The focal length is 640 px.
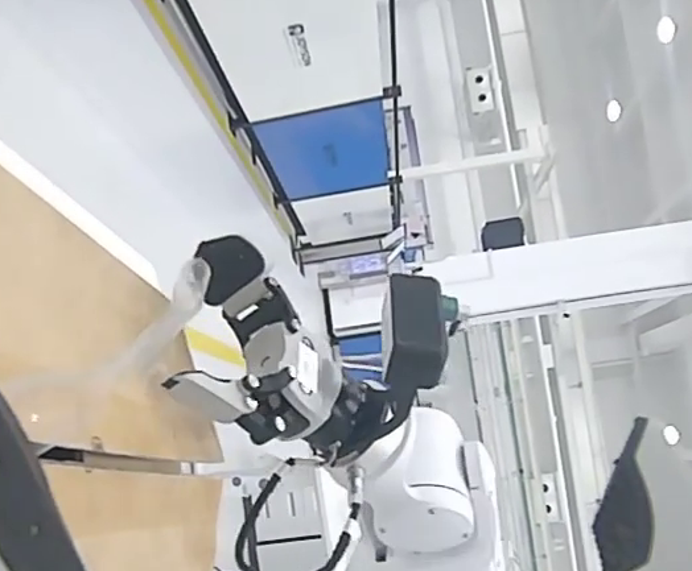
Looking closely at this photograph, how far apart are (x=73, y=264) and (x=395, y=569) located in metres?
0.311

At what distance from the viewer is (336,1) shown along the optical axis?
11.480 feet

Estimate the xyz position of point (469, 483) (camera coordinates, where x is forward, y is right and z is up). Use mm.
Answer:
(464, 94, -149)

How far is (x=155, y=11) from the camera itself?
3163 mm

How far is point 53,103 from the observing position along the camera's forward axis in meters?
2.005

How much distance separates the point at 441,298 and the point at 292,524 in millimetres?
3074

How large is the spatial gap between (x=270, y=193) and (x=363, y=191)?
0.849 metres

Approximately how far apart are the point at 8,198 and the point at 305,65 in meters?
3.939

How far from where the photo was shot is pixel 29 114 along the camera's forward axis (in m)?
1.849

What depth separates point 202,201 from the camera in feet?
11.565

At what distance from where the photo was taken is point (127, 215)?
2453 millimetres

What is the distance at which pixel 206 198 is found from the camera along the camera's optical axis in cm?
363.8

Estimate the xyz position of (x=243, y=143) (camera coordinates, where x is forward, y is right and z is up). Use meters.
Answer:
(4.781, -0.741, 1.024)

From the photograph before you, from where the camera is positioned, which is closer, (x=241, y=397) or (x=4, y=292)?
(x=4, y=292)

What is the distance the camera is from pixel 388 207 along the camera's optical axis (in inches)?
249.24

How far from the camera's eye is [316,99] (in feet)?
14.279

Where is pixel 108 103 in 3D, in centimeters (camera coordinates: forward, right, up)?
(244.0, -88.3, 67.6)

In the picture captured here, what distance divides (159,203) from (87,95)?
653 millimetres

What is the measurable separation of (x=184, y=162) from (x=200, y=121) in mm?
510
